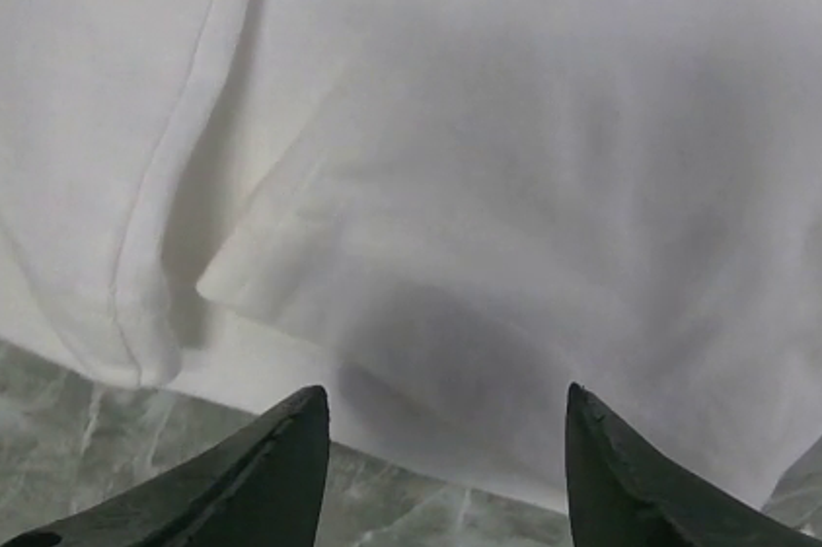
Question: What distance separates the white cloth at (x=657, y=127) from the camera? Tell me briefly.
Answer: It's 5.6 inches away.

Question: left or right of the jaws: the white cloth at (x=657, y=127)
Tell me briefly.
Answer: Hmm, right.

